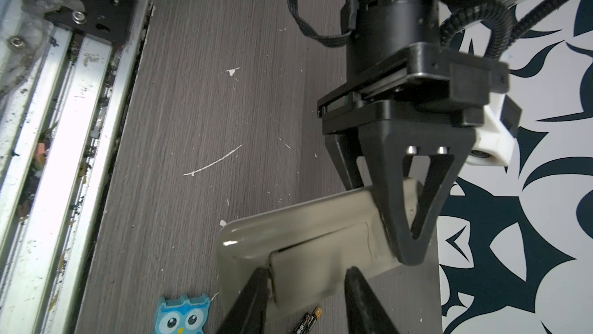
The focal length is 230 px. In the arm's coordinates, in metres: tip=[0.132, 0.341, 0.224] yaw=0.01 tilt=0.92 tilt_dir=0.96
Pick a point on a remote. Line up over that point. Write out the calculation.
Remote: at (315, 220)
Spot straight below the gripper: (287, 271)
Error right in the image ~ 0.013 m
Error up in the image ~ 0.021 m
Image right, in the arm's axes = (cos(yaw), sin(yaw)) = (cos(0.01), sin(0.01)) = (1.000, 0.010)
Image up, in the arm's axes = (-sin(yaw), cos(yaw)) = (-0.010, 1.000)
Move = error right * image right + error up * image up = 0.013 * (1.000, 0.010) + 0.021 * (-0.010, 1.000) = (0.013, 0.021) m
Target = tip + move = (0.132, 0.341) + (0.013, 0.021) = (0.145, 0.362) m
Length of the move = sqrt(0.013**2 + 0.021**2) = 0.025 m
Lined up before moving (within 0.02 m)? 0.025 >= 0.02, so no
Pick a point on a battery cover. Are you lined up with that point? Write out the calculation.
Battery cover: at (325, 245)
Spot straight below the gripper: (287, 271)
Error right in the image ~ 0.018 m
Error up in the image ~ 0.010 m
Image right, in the arm's axes = (cos(yaw), sin(yaw)) = (cos(0.01), sin(0.01)) = (1.000, 0.010)
Image up, in the arm's axes = (-sin(yaw), cos(yaw)) = (-0.010, 1.000)
Move = error right * image right + error up * image up = 0.018 * (1.000, 0.010) + 0.010 * (-0.010, 1.000) = (0.018, 0.010) m
Target = tip + move = (0.132, 0.341) + (0.018, 0.010) = (0.150, 0.351) m
Length of the move = sqrt(0.018**2 + 0.010**2) = 0.021 m
Lined up (within 0.02 m)? 0.021 >= 0.02, so no
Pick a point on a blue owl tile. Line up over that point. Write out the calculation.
Blue owl tile: at (180, 322)
Spot straight below the gripper: (287, 271)
Error right in the image ~ -0.007 m
Error up in the image ~ -0.077 m
Image right, in the arm's axes = (cos(yaw), sin(yaw)) = (cos(0.01), sin(0.01)) = (1.000, 0.010)
Image up, in the arm's axes = (-sin(yaw), cos(yaw)) = (-0.010, 1.000)
Move = error right * image right + error up * image up = -0.007 * (1.000, 0.010) + (-0.077) * (-0.010, 1.000) = (-0.006, -0.077) m
Target = tip + move = (0.132, 0.341) + (-0.006, -0.077) = (0.126, 0.264) m
Length of the move = sqrt((-0.006)**2 + (-0.077)**2) = 0.077 m
Lined up before moving (within 0.02 m)? 0.077 >= 0.02, so no
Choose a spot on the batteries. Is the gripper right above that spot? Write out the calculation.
Batteries: at (305, 326)
Spot straight below the gripper: (287, 271)
Error right in the image ~ 0.158 m
Error up in the image ~ -0.126 m
Image right, in the arm's axes = (cos(yaw), sin(yaw)) = (cos(0.01), sin(0.01)) = (1.000, 0.010)
Image up, in the arm's axes = (-sin(yaw), cos(yaw)) = (-0.010, 1.000)
Move = error right * image right + error up * image up = 0.158 * (1.000, 0.010) + (-0.126) * (-0.010, 1.000) = (0.159, -0.124) m
Target = tip + move = (0.132, 0.341) + (0.159, -0.124) = (0.291, 0.217) m
Length of the move = sqrt(0.159**2 + (-0.124)**2) = 0.202 m
Lined up (within 0.02 m)? 0.202 >= 0.02, so no
